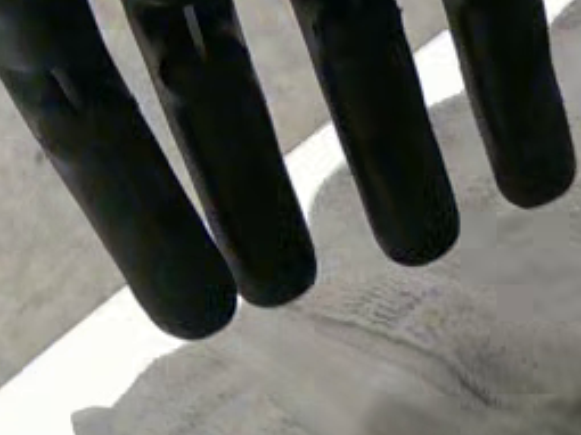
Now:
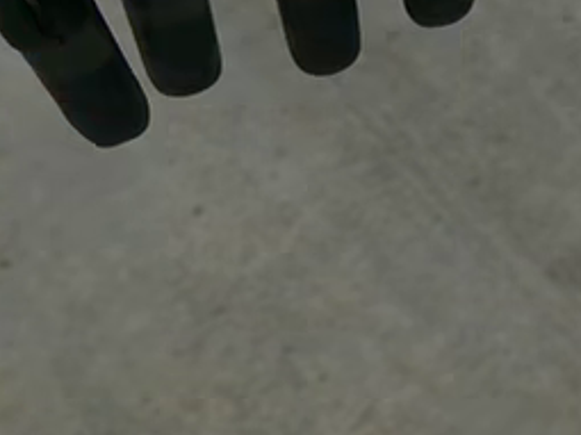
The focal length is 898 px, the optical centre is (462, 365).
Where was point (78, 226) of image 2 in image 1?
out of view
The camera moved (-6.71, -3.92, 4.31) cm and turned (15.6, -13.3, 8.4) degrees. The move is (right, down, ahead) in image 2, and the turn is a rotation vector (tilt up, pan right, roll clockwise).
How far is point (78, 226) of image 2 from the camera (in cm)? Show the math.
Match in image 1: out of view, so can't triangulate
Estimated depth: about 57.5 cm
